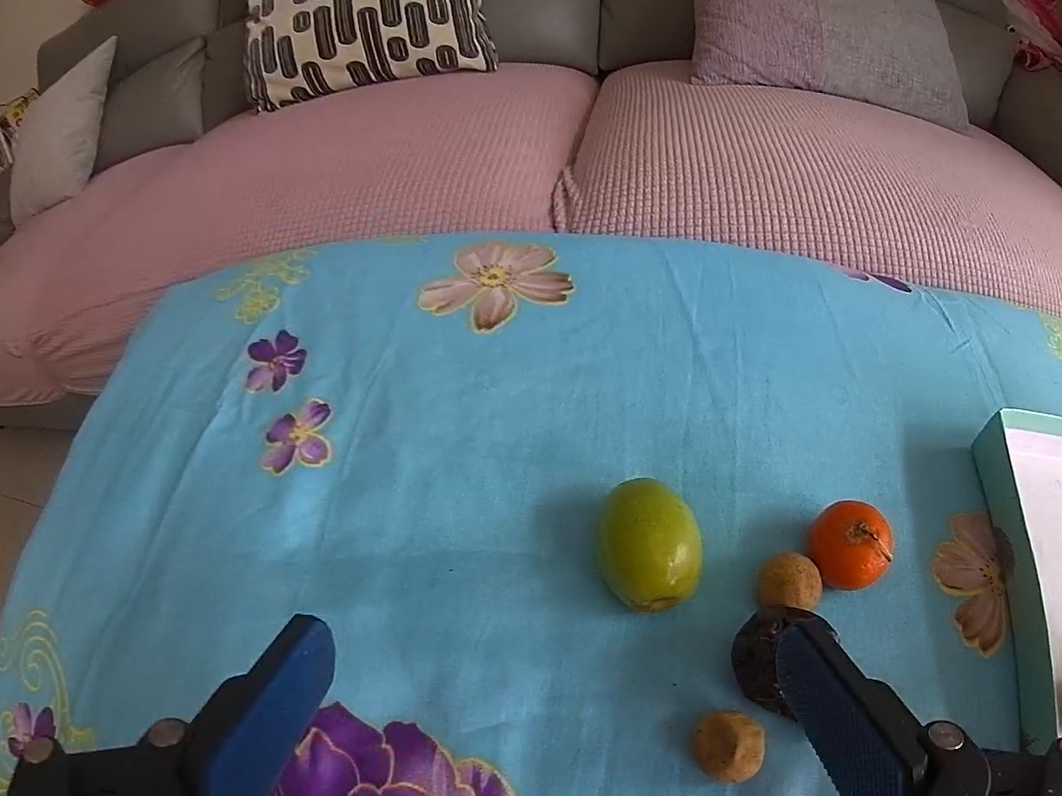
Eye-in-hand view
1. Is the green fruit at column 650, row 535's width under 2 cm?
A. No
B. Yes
A
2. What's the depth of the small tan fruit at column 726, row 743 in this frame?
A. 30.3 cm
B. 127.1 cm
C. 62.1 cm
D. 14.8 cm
D
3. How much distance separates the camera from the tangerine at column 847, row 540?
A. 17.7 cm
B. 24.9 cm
A
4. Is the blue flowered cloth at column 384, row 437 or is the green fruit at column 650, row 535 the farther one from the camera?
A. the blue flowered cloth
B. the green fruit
A
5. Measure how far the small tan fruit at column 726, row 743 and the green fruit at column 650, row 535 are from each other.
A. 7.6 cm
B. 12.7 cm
A
